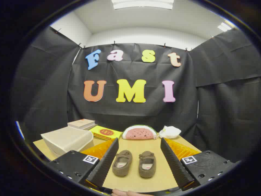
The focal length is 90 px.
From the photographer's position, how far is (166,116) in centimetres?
97.9

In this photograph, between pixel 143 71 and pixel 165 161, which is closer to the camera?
pixel 165 161

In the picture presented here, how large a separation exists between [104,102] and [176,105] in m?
0.898

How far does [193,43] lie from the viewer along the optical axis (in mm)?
995

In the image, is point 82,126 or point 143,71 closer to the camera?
point 82,126

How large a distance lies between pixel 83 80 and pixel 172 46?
152.9 cm

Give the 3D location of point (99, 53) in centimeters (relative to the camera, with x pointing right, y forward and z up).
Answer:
(-53.1, 117.7, 80.7)

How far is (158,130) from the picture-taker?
97.2cm

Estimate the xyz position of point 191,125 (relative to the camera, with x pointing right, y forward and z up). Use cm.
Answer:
(77.2, 86.9, -40.3)

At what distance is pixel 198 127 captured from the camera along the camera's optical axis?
0.790 m

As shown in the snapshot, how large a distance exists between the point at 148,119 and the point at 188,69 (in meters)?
0.976

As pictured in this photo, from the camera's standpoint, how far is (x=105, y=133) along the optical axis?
67.4 centimetres

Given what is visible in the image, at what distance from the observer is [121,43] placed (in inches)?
45.14

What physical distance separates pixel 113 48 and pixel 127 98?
0.951 meters

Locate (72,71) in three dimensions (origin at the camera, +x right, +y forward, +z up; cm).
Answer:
(-99.4, 117.2, 50.6)

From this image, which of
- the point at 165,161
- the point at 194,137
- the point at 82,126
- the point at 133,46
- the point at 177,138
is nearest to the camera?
the point at 165,161

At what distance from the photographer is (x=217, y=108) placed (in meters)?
0.557

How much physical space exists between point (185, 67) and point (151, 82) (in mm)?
574

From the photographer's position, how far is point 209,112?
0.673 meters

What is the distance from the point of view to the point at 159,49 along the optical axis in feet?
3.559

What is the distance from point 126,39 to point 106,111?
1.351 m

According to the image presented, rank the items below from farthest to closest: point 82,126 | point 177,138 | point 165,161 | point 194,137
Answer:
point 194,137
point 82,126
point 177,138
point 165,161

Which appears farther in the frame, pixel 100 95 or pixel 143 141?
pixel 100 95
